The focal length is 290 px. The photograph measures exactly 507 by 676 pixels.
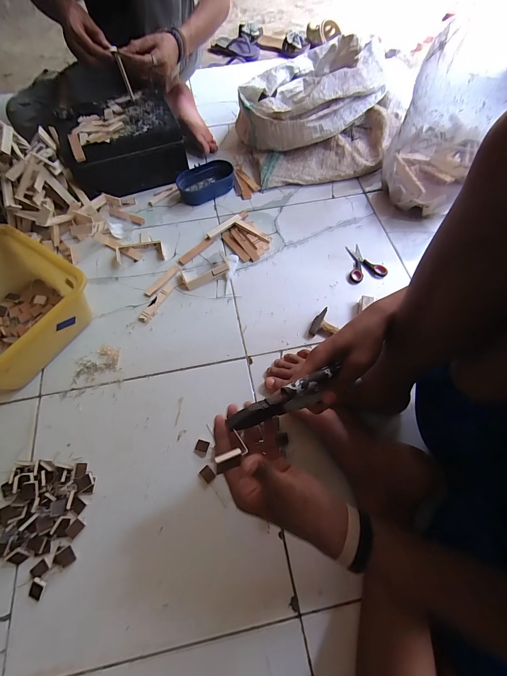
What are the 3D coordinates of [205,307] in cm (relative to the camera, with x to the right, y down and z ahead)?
(-10.4, -6.6, 63.1)

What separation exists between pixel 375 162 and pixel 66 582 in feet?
3.504

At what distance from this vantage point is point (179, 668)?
379 mm

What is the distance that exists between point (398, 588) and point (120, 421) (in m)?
0.473

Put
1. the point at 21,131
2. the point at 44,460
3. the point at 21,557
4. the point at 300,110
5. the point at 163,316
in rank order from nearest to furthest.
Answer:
1. the point at 21,557
2. the point at 44,460
3. the point at 163,316
4. the point at 300,110
5. the point at 21,131

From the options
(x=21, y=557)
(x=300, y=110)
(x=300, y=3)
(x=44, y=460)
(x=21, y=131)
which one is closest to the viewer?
(x=21, y=557)

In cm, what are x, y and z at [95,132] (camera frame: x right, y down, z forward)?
(-36.5, -47.6, 67.4)

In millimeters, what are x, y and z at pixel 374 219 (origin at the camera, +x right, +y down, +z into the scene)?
(305, -300, 734)

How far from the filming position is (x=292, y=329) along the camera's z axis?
0.607m

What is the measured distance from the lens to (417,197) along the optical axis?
660 millimetres

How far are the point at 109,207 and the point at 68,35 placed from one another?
0.339 metres

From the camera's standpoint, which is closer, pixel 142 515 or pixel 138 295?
pixel 142 515

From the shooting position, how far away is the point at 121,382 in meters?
0.557

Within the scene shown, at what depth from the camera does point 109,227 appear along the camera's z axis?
2.277 feet

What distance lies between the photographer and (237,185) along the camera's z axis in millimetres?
770

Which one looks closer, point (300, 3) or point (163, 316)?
point (163, 316)

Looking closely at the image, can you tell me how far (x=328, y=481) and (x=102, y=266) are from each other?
0.641 meters

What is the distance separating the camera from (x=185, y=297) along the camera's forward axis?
0.640 metres

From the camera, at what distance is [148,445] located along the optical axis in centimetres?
50.6

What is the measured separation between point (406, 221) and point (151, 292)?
64.0cm

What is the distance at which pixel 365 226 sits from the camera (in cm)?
72.6

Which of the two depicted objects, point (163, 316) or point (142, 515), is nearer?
point (142, 515)

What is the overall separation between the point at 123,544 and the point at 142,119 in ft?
2.898
